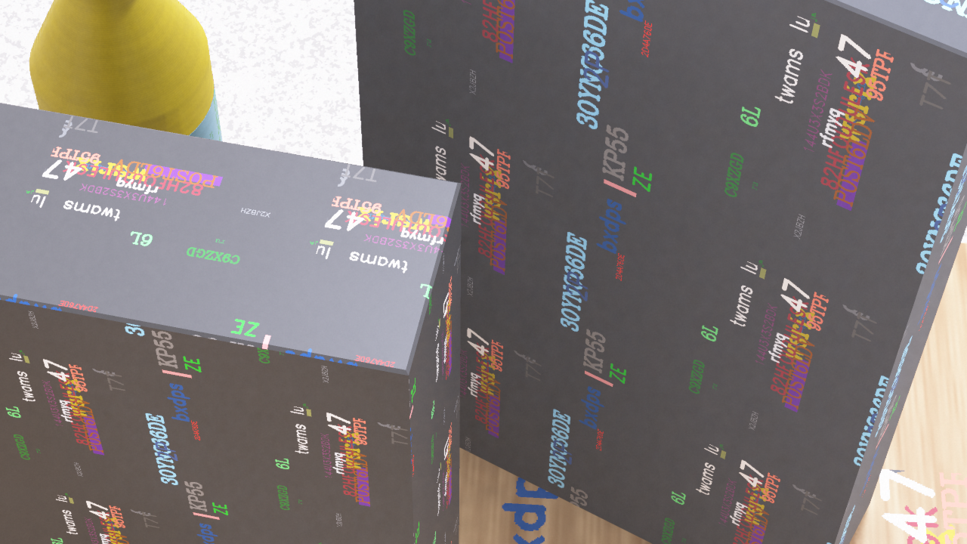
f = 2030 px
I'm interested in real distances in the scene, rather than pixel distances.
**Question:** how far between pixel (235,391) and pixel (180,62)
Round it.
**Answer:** ~10 in

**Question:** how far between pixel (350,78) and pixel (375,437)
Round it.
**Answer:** ~53 in

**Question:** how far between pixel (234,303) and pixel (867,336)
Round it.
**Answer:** ~8 in

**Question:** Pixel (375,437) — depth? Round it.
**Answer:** ~18 in

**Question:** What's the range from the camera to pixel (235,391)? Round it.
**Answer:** ~18 in

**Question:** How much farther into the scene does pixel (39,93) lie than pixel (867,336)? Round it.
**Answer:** ~4 in

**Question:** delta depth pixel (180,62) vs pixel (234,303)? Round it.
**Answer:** ~9 in

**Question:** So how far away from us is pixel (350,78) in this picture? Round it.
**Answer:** ~70 in

